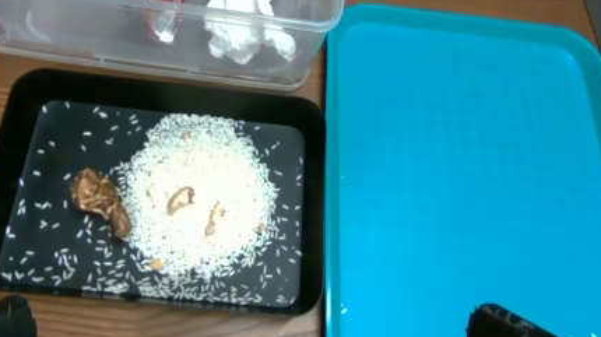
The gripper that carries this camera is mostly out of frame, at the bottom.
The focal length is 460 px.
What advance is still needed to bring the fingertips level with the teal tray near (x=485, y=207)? 28.8 cm
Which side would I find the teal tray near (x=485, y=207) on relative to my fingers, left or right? Right
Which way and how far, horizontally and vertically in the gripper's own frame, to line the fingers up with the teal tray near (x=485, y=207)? 21.6 cm to the right; 15.2 cm down
